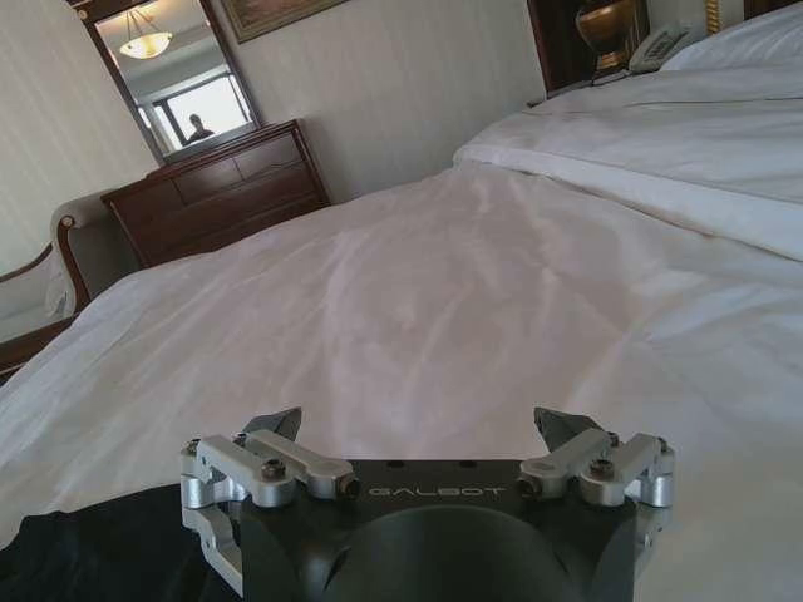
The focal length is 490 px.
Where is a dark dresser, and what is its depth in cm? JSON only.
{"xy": [218, 188], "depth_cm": 273.2}
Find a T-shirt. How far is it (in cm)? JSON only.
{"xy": [101, 552], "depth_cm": 36.1}
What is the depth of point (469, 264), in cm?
59.8
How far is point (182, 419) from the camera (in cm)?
50.6
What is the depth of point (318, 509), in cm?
12.2
